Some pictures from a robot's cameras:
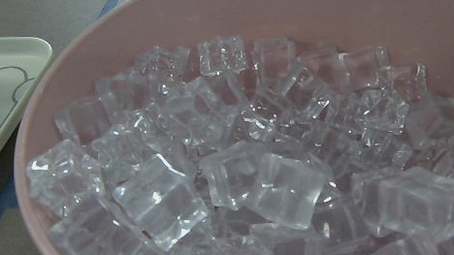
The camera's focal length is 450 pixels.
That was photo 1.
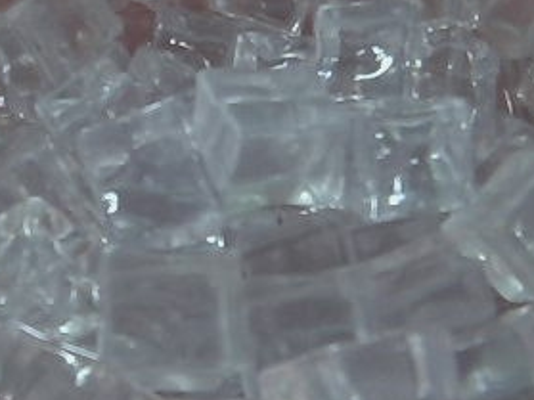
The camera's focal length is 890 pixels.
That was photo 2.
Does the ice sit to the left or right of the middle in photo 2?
Left.
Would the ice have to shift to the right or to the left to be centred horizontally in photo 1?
Right.
